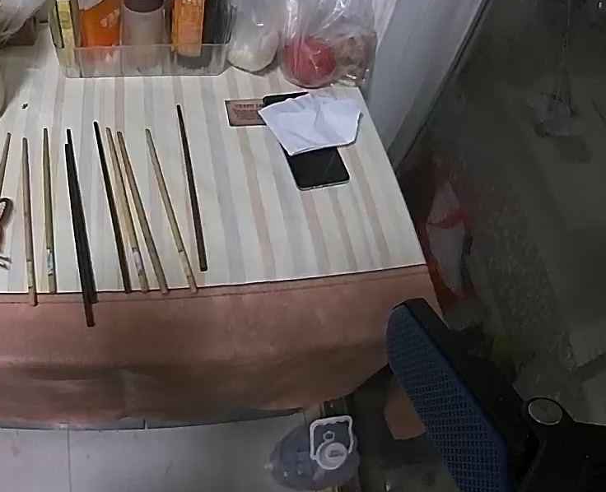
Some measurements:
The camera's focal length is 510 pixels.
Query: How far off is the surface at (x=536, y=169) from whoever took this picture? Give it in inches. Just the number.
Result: 26.9
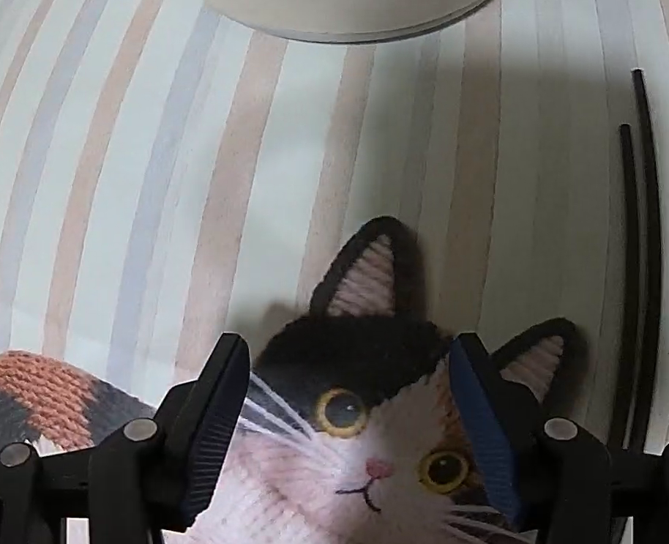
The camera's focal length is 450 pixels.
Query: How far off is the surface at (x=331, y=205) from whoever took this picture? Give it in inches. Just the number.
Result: 5.8
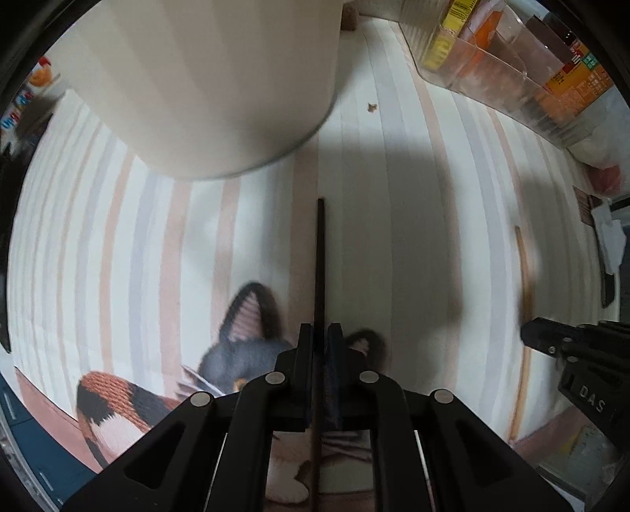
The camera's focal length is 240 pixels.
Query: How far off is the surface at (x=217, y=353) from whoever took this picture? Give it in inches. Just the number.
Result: 5.0
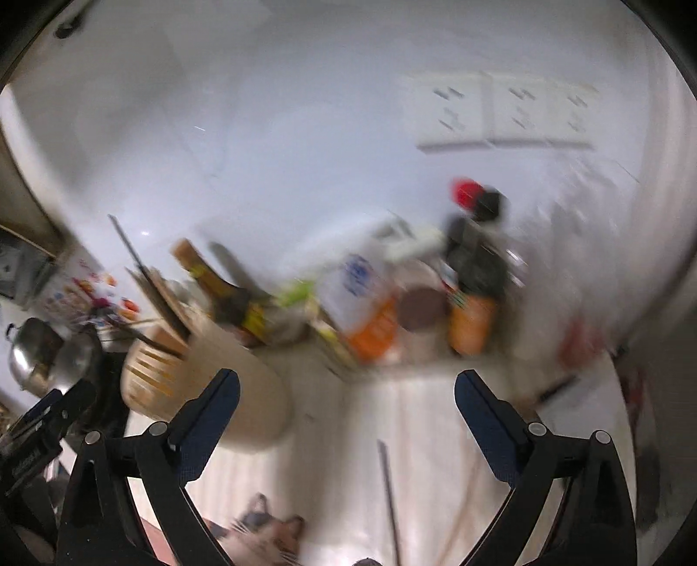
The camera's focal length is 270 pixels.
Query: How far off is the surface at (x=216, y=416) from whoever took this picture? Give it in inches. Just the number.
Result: 3.2
